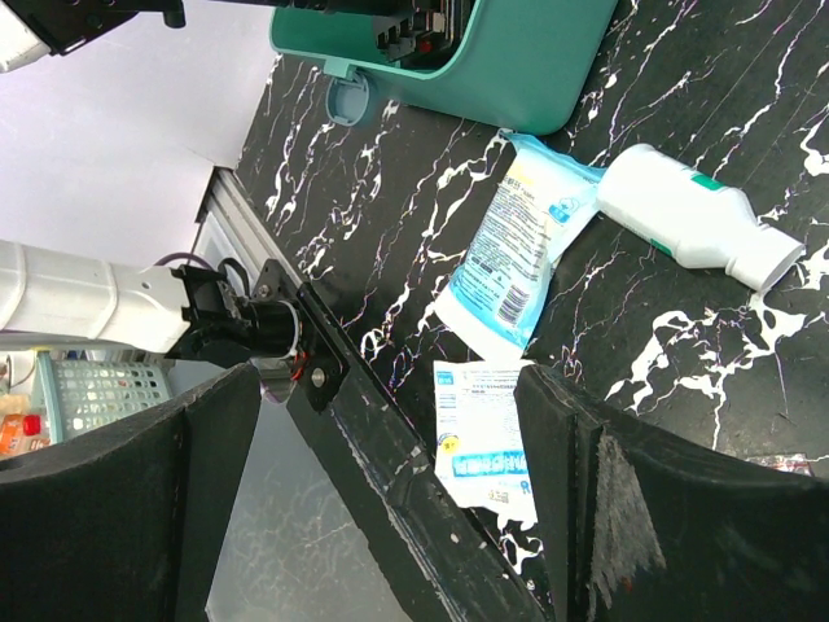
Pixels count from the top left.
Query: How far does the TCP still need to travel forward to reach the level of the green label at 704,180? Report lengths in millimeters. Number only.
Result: 132
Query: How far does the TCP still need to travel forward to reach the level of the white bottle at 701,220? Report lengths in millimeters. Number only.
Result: 113
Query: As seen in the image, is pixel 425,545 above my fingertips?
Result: no
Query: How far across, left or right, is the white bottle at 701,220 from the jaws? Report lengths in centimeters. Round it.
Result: right by 15
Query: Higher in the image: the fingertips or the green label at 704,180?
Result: the green label at 704,180
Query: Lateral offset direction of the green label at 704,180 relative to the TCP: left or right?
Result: right
